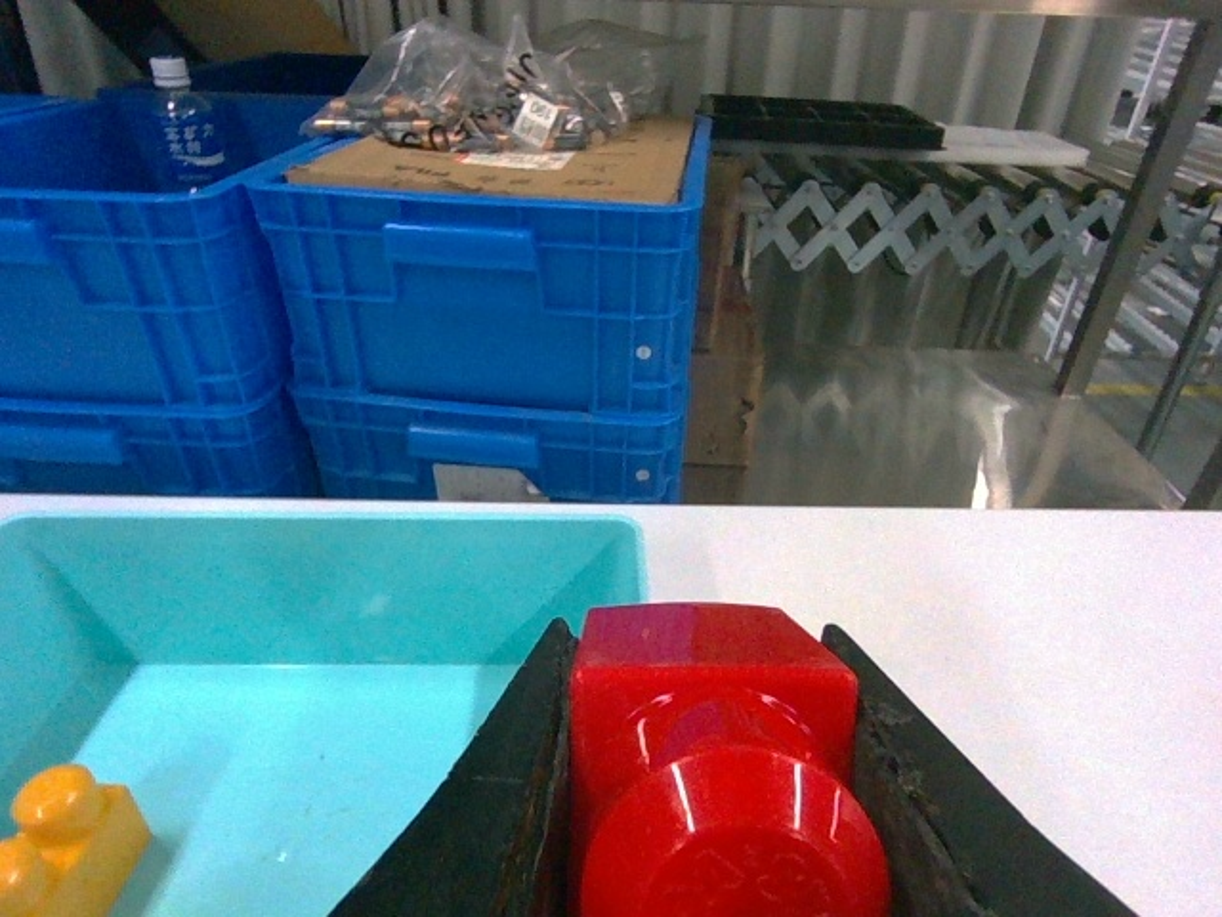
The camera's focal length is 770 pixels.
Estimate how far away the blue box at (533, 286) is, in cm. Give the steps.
Physical size ≈ 30.5 cm
Edges: (291, 319), (698, 265)
Size in pixels = √((698 - 291)² + (319 - 265)²) = 411 px
Distance from the camera = focal length × physical size / size in pixels = 770 × 30.5 / 411 = 57.1 cm
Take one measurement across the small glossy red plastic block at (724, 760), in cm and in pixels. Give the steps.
Physical size ≈ 3.0 cm
Edges: (573, 760), (850, 760)
Size in pixels = 850 - 573 = 277 px
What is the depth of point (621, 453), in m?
0.601
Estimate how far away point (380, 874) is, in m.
0.061
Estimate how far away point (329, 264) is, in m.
0.545
